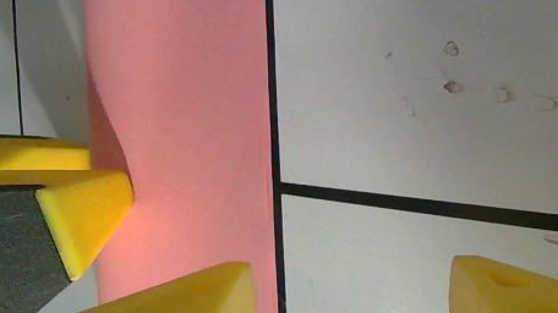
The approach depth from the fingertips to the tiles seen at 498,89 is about 3.8 cm.
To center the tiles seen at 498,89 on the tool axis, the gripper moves 3.6 cm right and 2.4 cm up.
